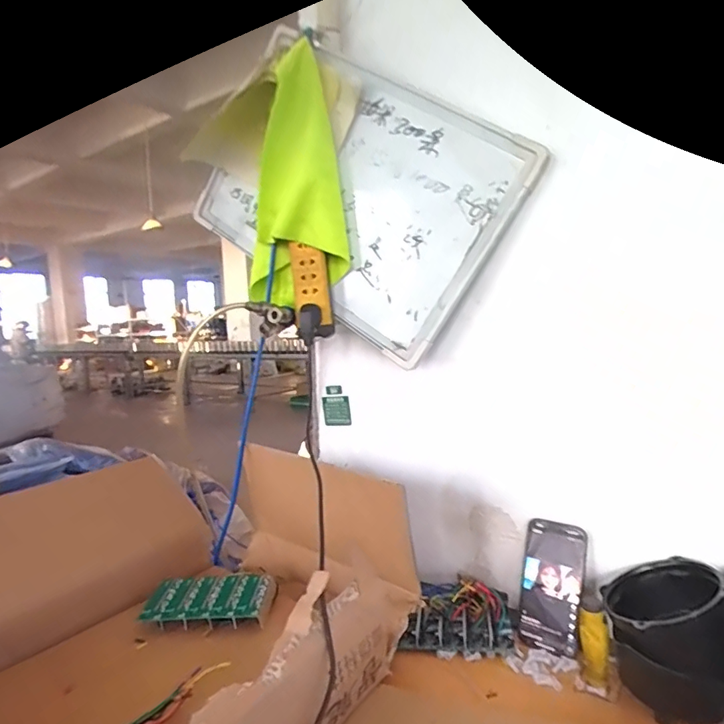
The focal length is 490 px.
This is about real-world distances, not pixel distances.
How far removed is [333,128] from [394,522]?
606mm

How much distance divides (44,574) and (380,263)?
0.662 m

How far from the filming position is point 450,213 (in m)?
0.713

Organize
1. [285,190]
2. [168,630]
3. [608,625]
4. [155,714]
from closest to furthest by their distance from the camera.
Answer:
[155,714], [608,625], [168,630], [285,190]

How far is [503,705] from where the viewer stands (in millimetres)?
563

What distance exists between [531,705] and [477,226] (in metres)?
0.605

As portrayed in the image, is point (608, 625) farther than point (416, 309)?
No

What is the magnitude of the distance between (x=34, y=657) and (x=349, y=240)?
695mm

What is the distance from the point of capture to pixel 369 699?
0.564 meters

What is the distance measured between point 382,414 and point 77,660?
0.553 m

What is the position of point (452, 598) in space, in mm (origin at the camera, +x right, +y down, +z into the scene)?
(135, 353, 726)

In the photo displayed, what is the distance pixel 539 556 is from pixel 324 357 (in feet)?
1.571

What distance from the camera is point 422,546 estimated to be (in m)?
0.812

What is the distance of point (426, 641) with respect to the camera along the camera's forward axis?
0.668 meters

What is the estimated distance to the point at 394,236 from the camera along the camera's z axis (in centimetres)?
74.0

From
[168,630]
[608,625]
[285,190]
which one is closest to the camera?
[608,625]

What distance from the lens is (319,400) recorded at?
0.930 meters

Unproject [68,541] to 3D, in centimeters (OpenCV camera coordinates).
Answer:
(-41.4, 25.3, 68.9)

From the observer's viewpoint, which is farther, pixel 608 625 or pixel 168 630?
pixel 168 630

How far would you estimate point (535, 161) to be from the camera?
2.155 ft

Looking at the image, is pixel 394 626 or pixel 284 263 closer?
pixel 394 626

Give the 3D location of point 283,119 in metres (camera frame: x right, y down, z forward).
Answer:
(-0.120, -0.370, 0.745)

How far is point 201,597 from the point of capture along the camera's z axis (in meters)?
0.669
